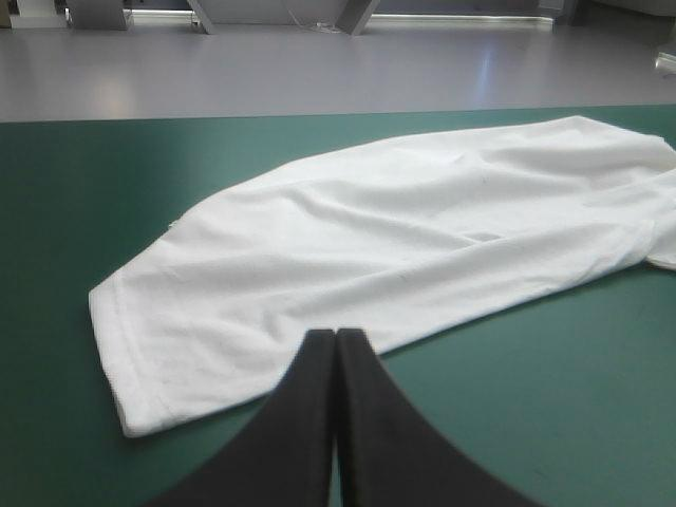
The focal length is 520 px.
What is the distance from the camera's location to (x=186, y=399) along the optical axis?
0.265m

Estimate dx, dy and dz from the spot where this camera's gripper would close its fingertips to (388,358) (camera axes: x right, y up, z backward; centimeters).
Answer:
(3.0, -4.5, -18.6)

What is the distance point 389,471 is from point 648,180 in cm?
57.3

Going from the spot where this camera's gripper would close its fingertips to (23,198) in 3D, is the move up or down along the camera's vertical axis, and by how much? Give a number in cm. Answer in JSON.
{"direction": "up", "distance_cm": 5.6}

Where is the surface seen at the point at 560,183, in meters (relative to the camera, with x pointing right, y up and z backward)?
(0.229, 0.045, -0.533)

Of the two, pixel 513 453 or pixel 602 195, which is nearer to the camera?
pixel 513 453

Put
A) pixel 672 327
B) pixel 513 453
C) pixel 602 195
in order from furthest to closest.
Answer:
pixel 602 195 > pixel 672 327 > pixel 513 453

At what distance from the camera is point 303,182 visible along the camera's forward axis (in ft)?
1.523

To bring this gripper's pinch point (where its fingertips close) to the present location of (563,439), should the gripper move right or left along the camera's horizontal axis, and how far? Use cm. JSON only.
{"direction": "right", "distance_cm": 11.4}

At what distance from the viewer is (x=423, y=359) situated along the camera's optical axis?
0.306 metres

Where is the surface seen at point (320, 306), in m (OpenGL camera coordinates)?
(-0.009, -0.051, -0.334)

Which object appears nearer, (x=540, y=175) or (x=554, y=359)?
(x=554, y=359)

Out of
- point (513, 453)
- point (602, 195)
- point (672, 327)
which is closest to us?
point (513, 453)

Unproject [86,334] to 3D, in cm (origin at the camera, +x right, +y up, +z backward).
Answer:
(-14.2, -6.1, -30.1)

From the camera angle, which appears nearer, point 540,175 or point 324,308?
point 324,308

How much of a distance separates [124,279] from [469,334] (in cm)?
22.4

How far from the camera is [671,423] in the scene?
0.924 ft

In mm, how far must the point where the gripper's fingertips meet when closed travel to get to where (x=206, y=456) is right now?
154

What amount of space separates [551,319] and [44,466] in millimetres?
299

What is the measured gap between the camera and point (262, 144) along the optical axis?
578 mm

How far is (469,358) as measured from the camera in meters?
0.310

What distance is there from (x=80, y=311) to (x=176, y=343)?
0.223 feet

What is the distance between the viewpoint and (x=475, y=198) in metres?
0.493

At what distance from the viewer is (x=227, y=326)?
0.313 meters

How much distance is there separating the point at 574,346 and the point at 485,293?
64mm

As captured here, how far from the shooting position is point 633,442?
0.880ft

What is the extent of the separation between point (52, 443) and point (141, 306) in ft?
0.321
